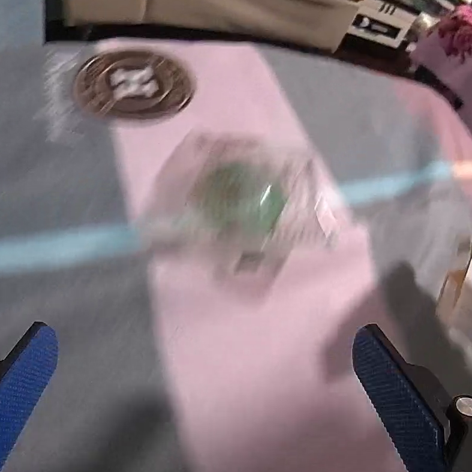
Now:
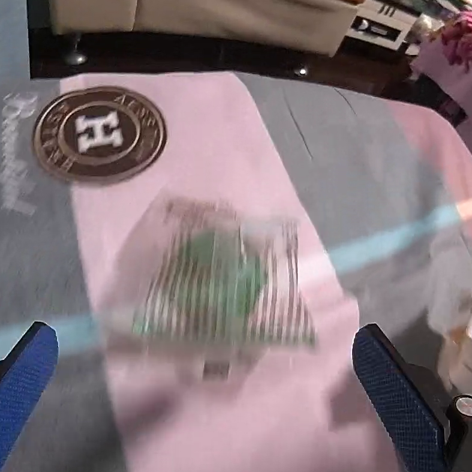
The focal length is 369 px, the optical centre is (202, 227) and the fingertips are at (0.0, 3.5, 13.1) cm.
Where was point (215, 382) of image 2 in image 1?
[245, 281]
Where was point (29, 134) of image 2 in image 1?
[70, 83]
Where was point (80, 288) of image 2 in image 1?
[123, 202]
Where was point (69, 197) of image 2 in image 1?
[109, 133]
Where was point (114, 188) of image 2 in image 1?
[149, 127]
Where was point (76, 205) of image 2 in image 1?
[115, 139]
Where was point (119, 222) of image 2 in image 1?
[155, 153]
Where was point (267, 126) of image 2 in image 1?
[281, 86]
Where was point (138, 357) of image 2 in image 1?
[176, 257]
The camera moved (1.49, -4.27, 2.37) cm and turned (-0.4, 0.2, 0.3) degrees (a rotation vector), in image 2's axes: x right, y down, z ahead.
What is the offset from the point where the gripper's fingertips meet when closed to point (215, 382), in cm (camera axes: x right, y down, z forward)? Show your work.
Same point in image 1: (245, 281)
Lens distortion: too large to triangulate
Depth by eye ≈ 15.5 cm
Right of the camera ≈ 0.5 cm
Down from the camera ≈ 6.9 cm
Offset = (right, down, depth) - fingertips = (0.5, 6.9, 15.5) - (0.0, 3.5, 13.1) = (0.5, 3.4, 2.4) cm
Would closing now pinch that exact spot? no
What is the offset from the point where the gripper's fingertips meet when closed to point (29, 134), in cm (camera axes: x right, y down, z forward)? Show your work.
Same point in image 1: (70, 83)
Lens distortion: too large to triangulate
Depth by eye ≈ 20.2 cm
Right of the camera ≈ -10.5 cm
Down from the camera ≈ -5.7 cm
Offset = (right, down, depth) - fingertips = (-10.5, -5.7, 20.2) - (0.0, 3.5, 13.1) = (-10.5, -9.2, 7.1) cm
Would closing now pinch that exact spot? no
